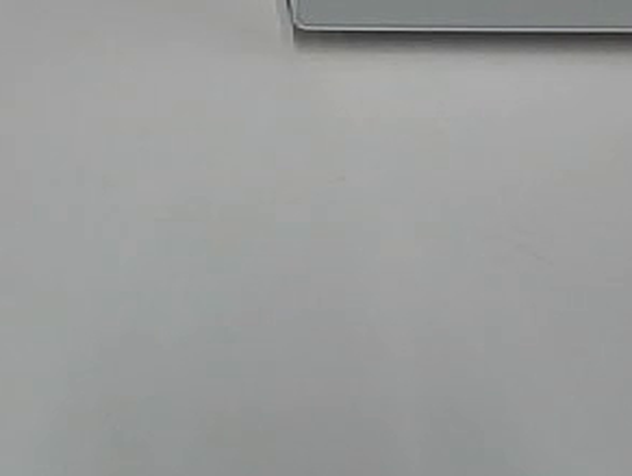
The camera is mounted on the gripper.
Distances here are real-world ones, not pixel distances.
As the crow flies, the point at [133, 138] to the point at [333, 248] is 4 inches.
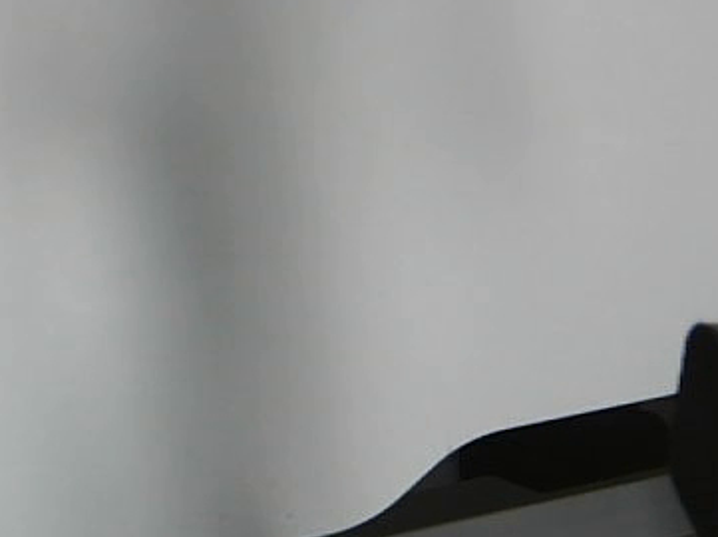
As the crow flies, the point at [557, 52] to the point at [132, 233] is 6 inches.
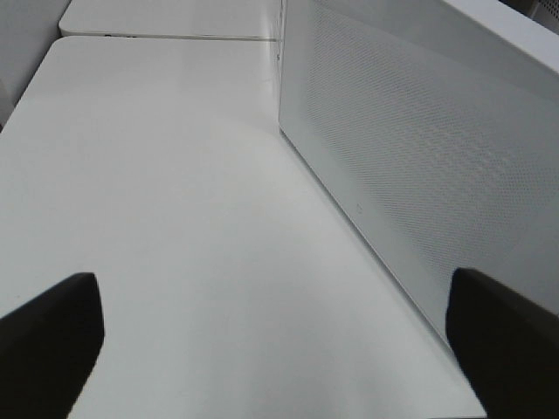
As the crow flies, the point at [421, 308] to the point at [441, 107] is 7 inches.
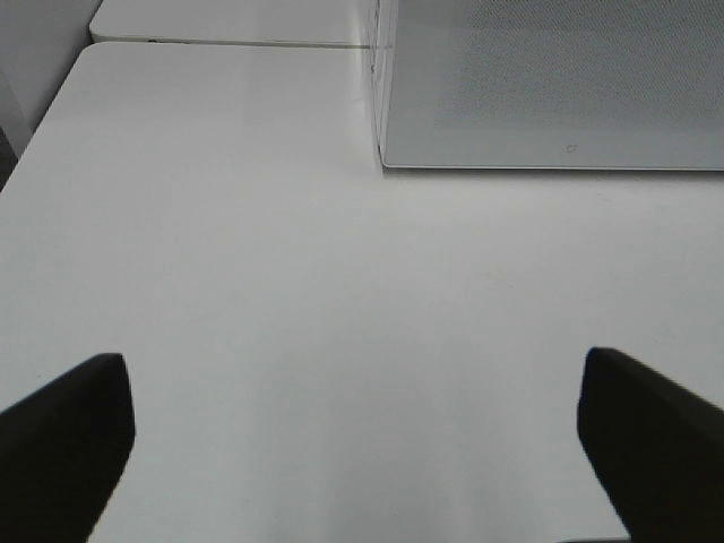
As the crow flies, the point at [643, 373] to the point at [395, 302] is 13 inches.
